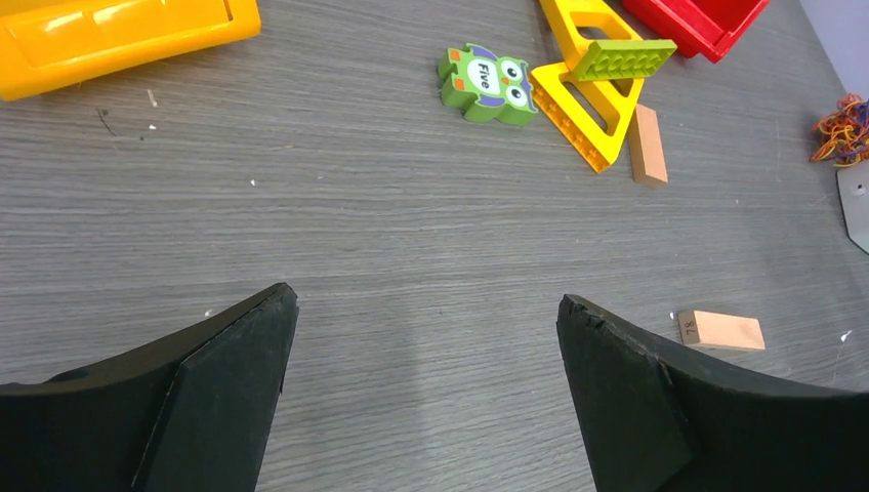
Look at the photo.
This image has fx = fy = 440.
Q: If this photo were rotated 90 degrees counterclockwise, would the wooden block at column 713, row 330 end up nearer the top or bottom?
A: top
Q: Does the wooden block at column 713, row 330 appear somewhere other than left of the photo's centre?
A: yes
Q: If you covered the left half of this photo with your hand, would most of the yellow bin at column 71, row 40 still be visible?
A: no
